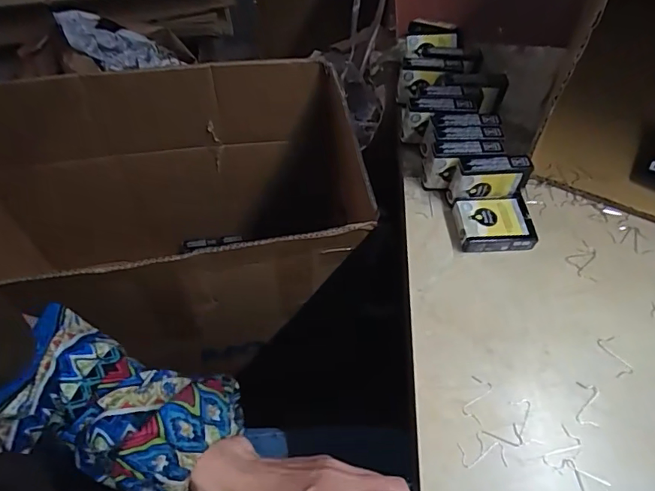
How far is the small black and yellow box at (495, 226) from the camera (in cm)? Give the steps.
Opposite edges: (454, 223), (533, 223)
Physical size ≈ 8.0 cm
Size in the image = 533 − 454 = 79 px
Focal length ≈ 470 px
Depth = focal length × physical size / size in the image = 470 × 8.0 / 79 = 47.6 cm
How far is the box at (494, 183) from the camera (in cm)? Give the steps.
Opposite edges: (450, 181), (532, 170)
Physical size ≈ 8.4 cm
Size in the image = √((532 − 450)² + (181 − 170)²) = 83 px
Depth = focal length × physical size / size in the image = 470 × 8.4 / 83 = 47.6 cm
